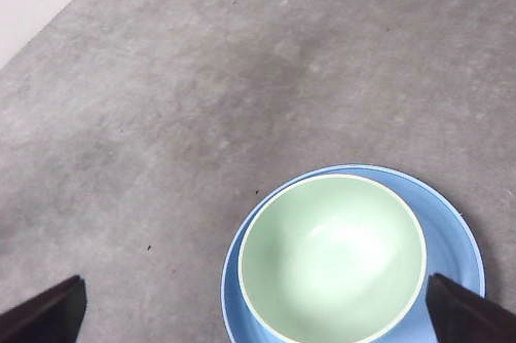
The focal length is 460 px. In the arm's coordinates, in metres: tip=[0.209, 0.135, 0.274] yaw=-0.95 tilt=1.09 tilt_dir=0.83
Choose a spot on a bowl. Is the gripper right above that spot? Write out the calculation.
Bowl: pixel (332, 260)
Spot straight below the gripper: below the picture
Offset right in the picture ≈ -0.023 m
Offset up in the picture ≈ 0.137 m
Picture right, in the arm's axes = (cos(yaw), sin(yaw)) = (cos(-0.95), sin(-0.95)) = (0.582, -0.813)
Picture up, in the arm's axes = (-sin(yaw), cos(yaw)) = (0.813, 0.582)
Move = offset right × picture right + offset up × picture up = -0.023 × (0.582, -0.813) + 0.137 × (0.813, 0.582) = (0.098, 0.098) m
Goal = tip + move = (0.209, 0.135) + (0.098, 0.098) = (0.307, 0.233) m
Distance to move = √(0.098² + 0.098²) = 0.139 m
Lined up (within 0.02 m)? 0.139 ≥ 0.02, so no
